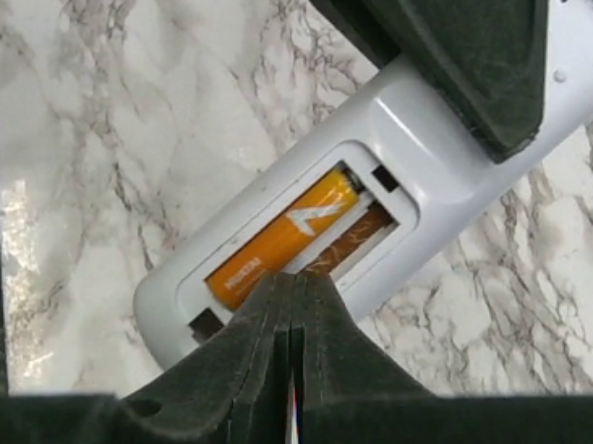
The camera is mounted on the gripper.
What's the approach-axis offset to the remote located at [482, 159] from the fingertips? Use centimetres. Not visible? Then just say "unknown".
around 2.5 cm

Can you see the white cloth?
no

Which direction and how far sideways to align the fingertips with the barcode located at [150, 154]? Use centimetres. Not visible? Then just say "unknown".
unknown

